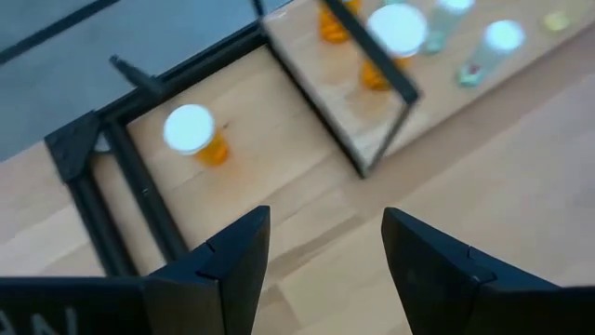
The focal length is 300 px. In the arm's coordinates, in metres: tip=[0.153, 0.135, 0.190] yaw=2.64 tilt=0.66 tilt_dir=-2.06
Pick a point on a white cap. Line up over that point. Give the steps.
White cap: at (191, 129)
Where the gripper would land: (314, 251)
Offset right in the image ≈ -0.109 m
Offset up in the image ≈ 0.102 m
Image right, in the arm's axes = (cos(yaw), sin(yaw)) = (cos(2.64), sin(2.64)) = (-0.877, 0.481)
Image up, in the arm's axes = (-sin(yaw), cos(yaw)) = (-0.481, -0.877)
Move = offset right × image right + offset up × image up = -0.109 × (-0.877, 0.481) + 0.102 × (-0.481, -0.877) = (0.047, -0.142) m
Target = tip + move = (0.153, 0.135) + (0.047, -0.142) = (0.200, -0.007) m
Distance to move = √(0.047² + (-0.142)²) = 0.150 m
Lined up to begin with (within 0.02 m)? 0.150 ≥ 0.02, so no
